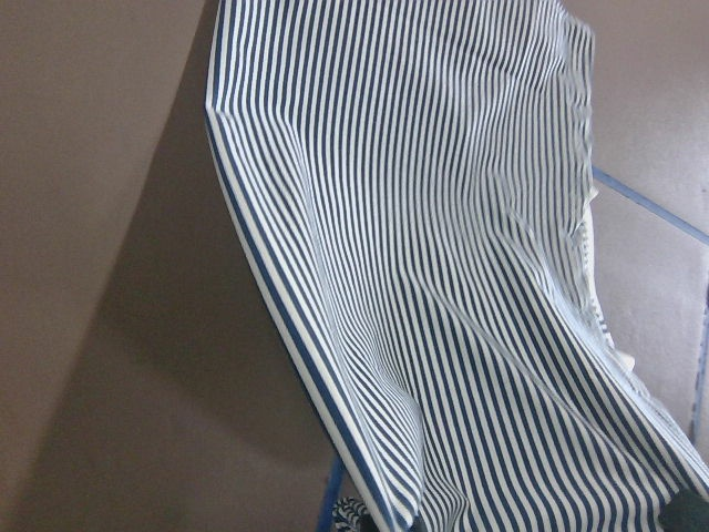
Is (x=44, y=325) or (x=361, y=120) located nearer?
(x=44, y=325)

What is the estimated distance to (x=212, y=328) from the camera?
11.76 inches

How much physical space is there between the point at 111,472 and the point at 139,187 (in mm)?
153

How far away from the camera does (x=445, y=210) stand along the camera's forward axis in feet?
1.257

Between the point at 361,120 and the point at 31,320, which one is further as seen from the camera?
the point at 361,120

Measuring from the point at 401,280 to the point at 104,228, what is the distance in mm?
186

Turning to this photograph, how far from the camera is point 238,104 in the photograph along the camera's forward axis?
320 millimetres

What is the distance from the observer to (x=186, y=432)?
28.9cm

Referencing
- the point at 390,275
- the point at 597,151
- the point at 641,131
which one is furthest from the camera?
the point at 641,131

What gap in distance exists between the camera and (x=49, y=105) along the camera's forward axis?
266mm

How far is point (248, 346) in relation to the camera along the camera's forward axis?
30.9 cm

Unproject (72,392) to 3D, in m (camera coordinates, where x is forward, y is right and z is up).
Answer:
(0.264, -0.145, -0.064)

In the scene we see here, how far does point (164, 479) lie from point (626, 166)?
0.475 metres

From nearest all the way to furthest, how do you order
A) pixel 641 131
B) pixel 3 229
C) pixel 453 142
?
pixel 3 229 < pixel 453 142 < pixel 641 131

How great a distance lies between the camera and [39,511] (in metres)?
0.254

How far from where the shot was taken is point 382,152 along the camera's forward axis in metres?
0.367

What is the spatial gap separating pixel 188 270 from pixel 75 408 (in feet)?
0.298

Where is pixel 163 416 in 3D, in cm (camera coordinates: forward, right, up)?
(28.4, -10.6, -8.1)

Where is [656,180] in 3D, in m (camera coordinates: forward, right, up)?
(0.519, 0.304, 0.090)

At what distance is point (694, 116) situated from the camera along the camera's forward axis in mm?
561

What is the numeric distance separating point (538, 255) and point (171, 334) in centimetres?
28.7

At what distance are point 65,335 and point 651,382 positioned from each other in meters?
0.497
